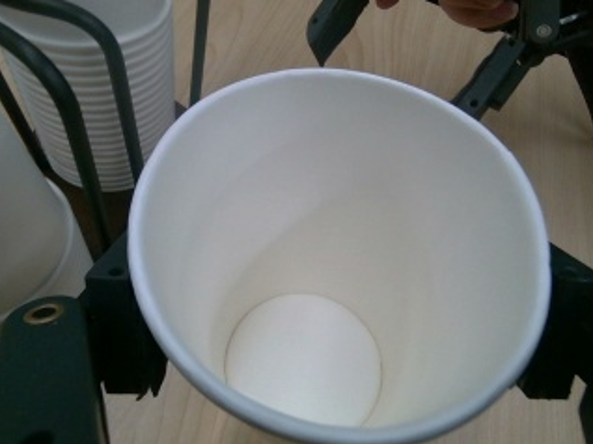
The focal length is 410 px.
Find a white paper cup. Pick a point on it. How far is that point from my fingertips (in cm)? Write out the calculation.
Where the fingertips would meet: pixel (312, 250), depth ≈ 11.4 cm
White paper cup: pixel (340, 250), depth ≈ 11.5 cm
Forward = object depth - fingertip depth = 11.5 - 11.4 = 0.1 cm
Right of the fingertips ≈ 0.8 cm
Down from the fingertips ≈ 0.0 cm
Total distance = sqrt(forward^2 + right^2 + down^2) = sqrt(0.1^2 + 0.8^2 + 0.0^2) = 0.8 cm
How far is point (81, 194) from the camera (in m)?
0.230
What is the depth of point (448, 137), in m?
0.083
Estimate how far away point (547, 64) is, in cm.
43.4
